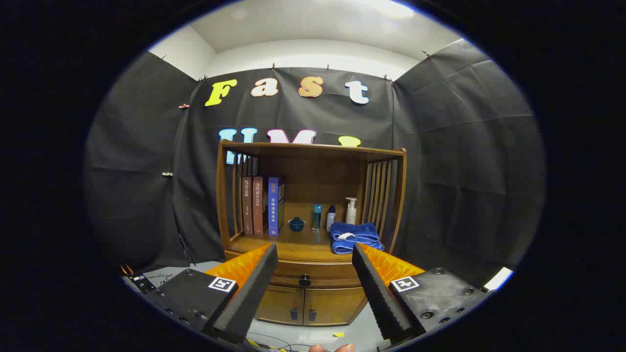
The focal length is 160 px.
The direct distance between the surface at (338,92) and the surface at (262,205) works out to 44.2 inches.
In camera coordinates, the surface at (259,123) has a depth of 41.9 inches.
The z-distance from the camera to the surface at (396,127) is 42.5 inches.
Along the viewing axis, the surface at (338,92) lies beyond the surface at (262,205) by 19.3 inches.
